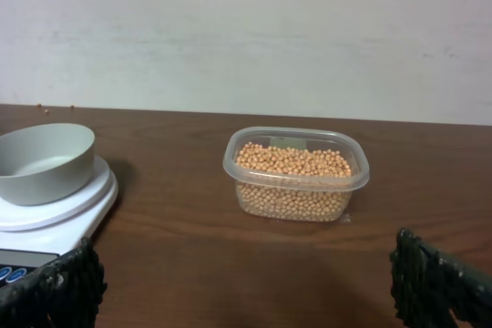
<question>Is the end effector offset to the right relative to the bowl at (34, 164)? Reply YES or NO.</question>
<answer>YES</answer>
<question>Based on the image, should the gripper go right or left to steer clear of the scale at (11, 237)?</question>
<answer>right</answer>
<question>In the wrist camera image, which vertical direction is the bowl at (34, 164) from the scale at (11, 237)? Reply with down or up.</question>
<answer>up</answer>
